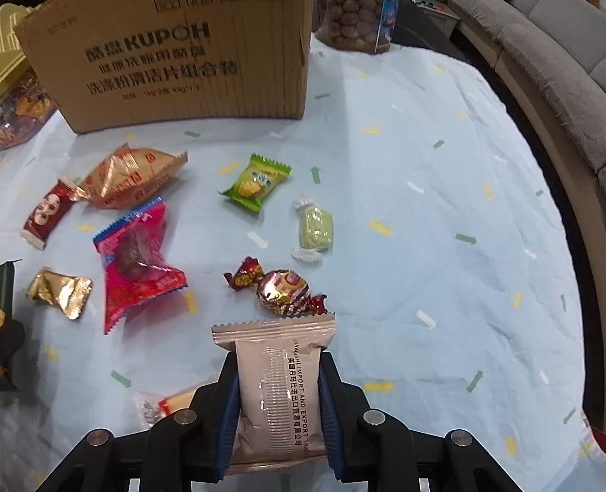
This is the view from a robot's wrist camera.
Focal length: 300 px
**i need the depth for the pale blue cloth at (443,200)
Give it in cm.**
Approximately 19.9 cm.

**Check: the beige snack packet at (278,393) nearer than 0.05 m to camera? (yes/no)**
No

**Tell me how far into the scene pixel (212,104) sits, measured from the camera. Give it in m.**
0.213 m or so.

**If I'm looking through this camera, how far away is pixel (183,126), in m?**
About 0.225 m from the camera.

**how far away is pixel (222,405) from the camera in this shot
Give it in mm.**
That's 74 mm.

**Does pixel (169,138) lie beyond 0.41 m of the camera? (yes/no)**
No

